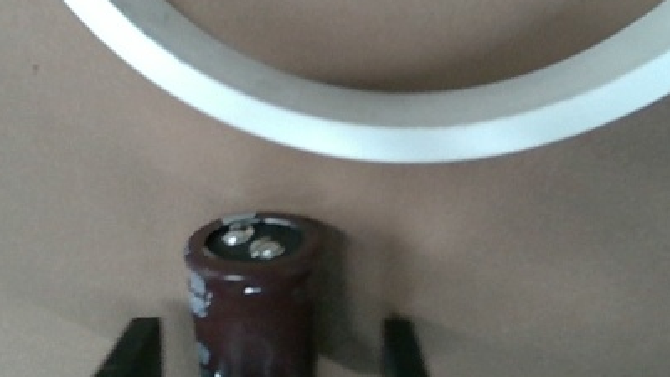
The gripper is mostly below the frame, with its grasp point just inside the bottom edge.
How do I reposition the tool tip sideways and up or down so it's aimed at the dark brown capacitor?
0.1 cm left; 1.6 cm up
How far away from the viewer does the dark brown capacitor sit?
13.4 cm
